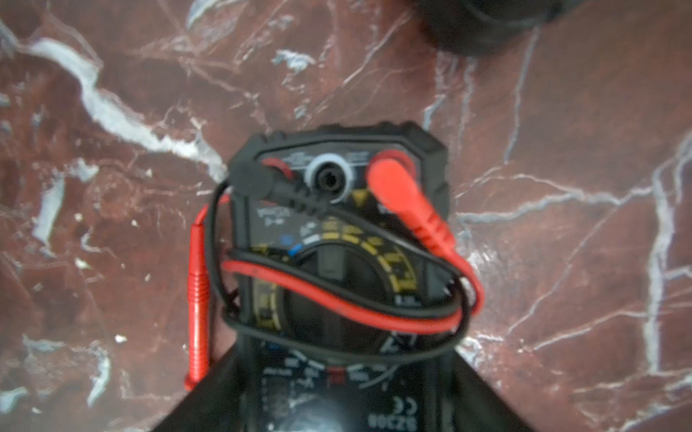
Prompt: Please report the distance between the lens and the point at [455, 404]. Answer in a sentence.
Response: From the lens, the point at [455, 404] is about 6.3 cm away.

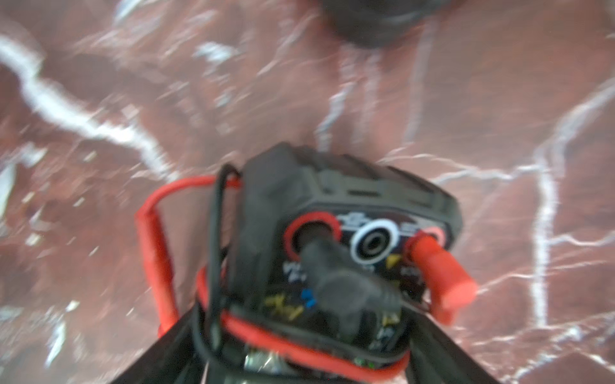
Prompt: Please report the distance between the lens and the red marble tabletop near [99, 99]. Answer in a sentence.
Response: From the lens, the red marble tabletop near [99, 99] is about 10.1 cm away.

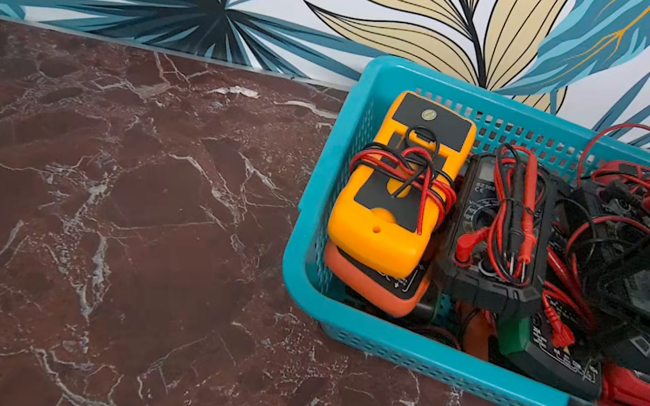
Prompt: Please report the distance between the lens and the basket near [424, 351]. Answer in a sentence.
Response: From the lens, the basket near [424, 351] is about 24.7 cm away.

